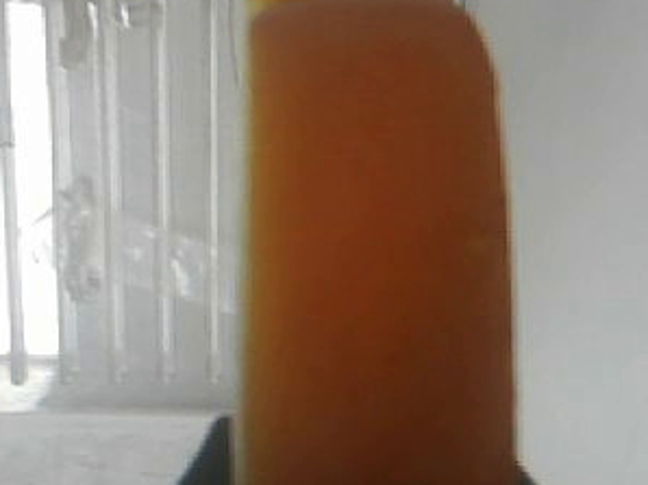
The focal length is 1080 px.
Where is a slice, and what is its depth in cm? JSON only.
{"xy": [375, 425], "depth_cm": 7.2}
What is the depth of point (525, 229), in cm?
24.6
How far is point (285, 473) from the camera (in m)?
0.072
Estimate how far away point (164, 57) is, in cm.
23.4
